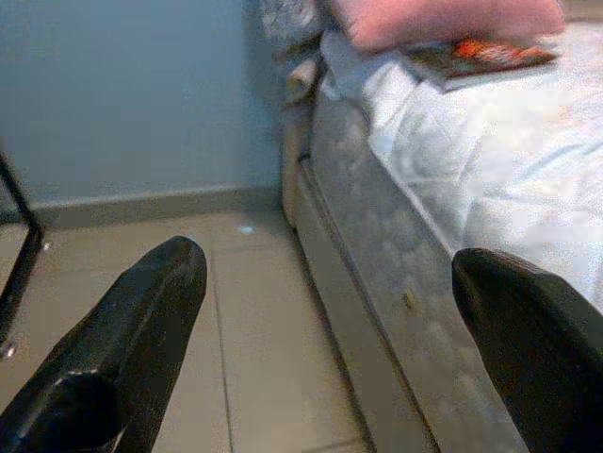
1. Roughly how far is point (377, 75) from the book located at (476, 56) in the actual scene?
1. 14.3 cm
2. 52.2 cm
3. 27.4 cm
1
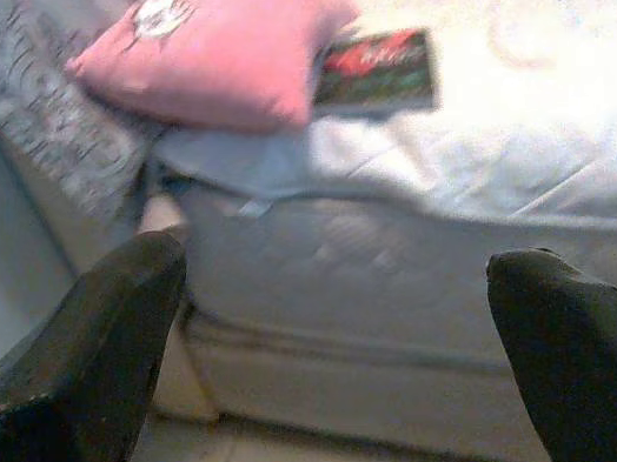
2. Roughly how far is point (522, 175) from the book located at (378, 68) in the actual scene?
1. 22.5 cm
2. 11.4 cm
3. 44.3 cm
1
